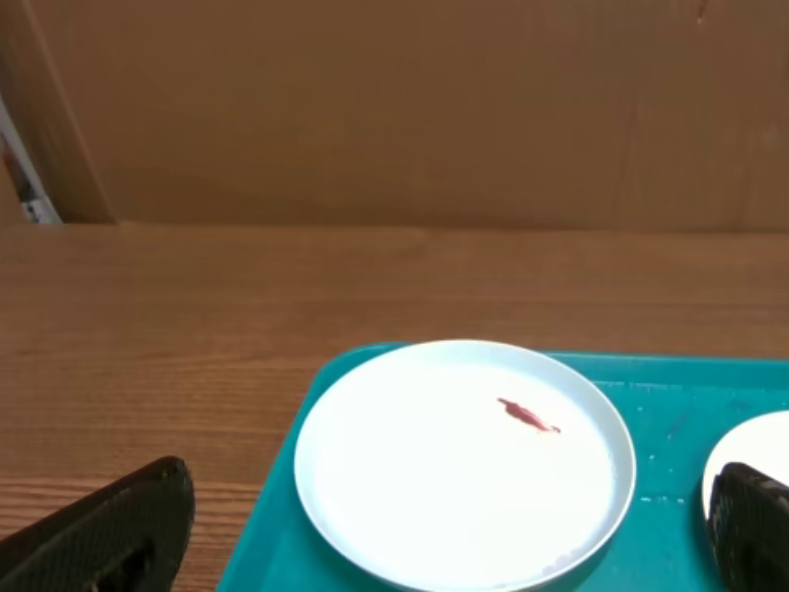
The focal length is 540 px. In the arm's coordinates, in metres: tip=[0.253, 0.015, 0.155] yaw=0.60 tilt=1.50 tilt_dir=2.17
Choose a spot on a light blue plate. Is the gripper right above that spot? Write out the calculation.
Light blue plate: pixel (464, 461)
Spot straight below the gripper: below the picture
Gap right in the picture ≈ 0.009 m
Gap up in the picture ≈ 0.154 m
Picture right, in the arm's axes = (cos(yaw), sin(yaw)) = (cos(0.60), sin(0.60)) = (0.825, 0.565)
Picture up, in the arm's axes = (-sin(yaw), cos(yaw)) = (-0.565, 0.825)
Move = gap right · picture right + gap up · picture up = 0.009 · (0.825, 0.565) + 0.154 · (-0.565, 0.825) = (-0.080, 0.132) m
Target = tip + move = (0.253, 0.015) + (-0.080, 0.132) = (0.173, 0.147) m
Length of the move = √((-0.080)² + 0.132²) = 0.154 m
Lined up (within 0.02 m)? 0.154 ≥ 0.02, so no
